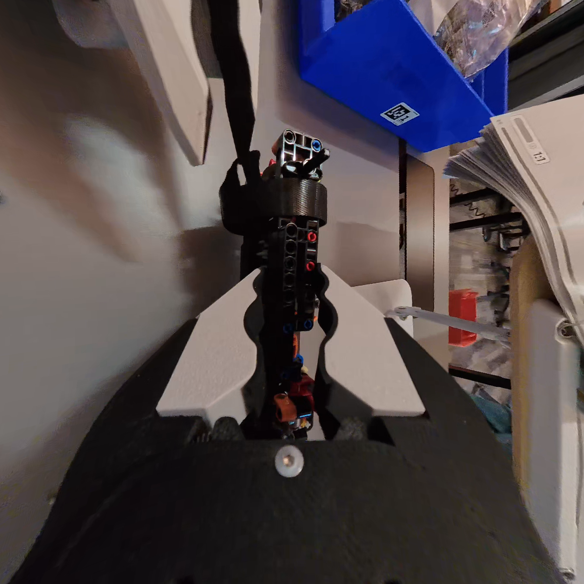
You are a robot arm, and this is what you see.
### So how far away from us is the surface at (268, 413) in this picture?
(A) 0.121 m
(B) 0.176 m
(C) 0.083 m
(A) 0.121 m

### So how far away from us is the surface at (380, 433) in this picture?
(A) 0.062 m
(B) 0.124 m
(A) 0.062 m

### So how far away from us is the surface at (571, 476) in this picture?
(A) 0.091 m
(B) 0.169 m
(B) 0.169 m

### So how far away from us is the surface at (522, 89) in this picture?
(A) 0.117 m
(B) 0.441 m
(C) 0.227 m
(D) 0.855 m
(B) 0.441 m

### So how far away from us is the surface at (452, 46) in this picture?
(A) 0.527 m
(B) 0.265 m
(B) 0.265 m

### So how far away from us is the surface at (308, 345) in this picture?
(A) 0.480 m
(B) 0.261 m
(B) 0.261 m

